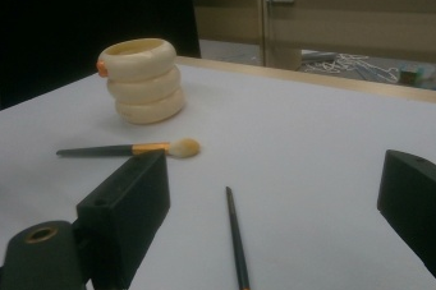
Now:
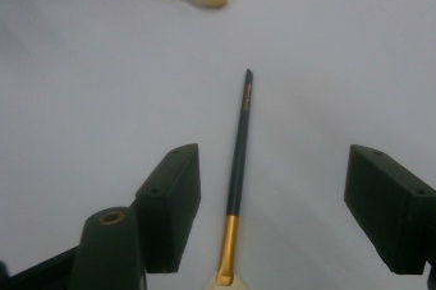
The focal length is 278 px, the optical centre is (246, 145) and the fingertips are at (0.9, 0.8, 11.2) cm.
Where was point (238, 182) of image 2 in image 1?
[242, 264]
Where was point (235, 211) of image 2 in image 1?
[246, 286]
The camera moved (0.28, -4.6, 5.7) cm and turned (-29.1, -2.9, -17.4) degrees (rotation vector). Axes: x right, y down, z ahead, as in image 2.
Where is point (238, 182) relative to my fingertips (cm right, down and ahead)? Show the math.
Match in image 1: (242, 264)
Lens distortion: small
With the camera's turn undone = (242, 264) rotated by (29.1, 2.9, 17.4) degrees = (244, 114)
Parallax in y = 114 - 182 = -68 px
Pixels from centre = 114 - 145 = -31 px
Depth = (focal length * move down - pixels from centre * move ahead) / parallax = (278 * (-4.6) - (-31) * 5.7) / (-68) = (-1278.8 - (-176.7)) / (-68) = -1102.1 / (-68) = 16.2 cm
Right of the camera = (x - centre x) * depth / focal length = (238 - 246) * 16.2 / 278 = -0.5 cm
Down from the camera = (y - centre y) * depth / focal length = (182 - 145) * 16.2 / 278 = 2.2 cm
From the fingertips = (right, down, depth) - fingertips = (-0.5, 2.2, 16.2) - (0.9, 0.8, 11.2) = (-1.4, 1.4, 5.0) cm
Between the fingers? no
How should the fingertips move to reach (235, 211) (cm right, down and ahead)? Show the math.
Match in image 1: (246, 286)
Lens distortion: small
With the camera's turn undone = (246, 286) rotated by (29.1, 2.9, 17.4) degrees = (242, 133)
Parallax in y = 133 - 211 = -78 px
Pixels from centre = 133 - 145 = -12 px
Depth = (focal length * move down - pixels from centre * move ahead) / parallax = (278 * (-4.6) - (-12) * 5.7) / (-78) = (-1278.8 - (-68.4)) / (-78) = -1210.4 / (-78) = 15.5 cm
Right of the camera = (x - centre x) * depth / focal length = (235 - 246) * 15.5 / 278 = -0.6 cm
Down from the camera = (y - centre y) * depth / focal length = (211 - 145) * 15.5 / 278 = 3.7 cm
From the fingertips = (right, down, depth) - fingertips = (-0.6, 3.7, 15.5) - (0.9, 0.8, 11.2) = (-1.5, 2.9, 4.3) cm
Between the fingers? no
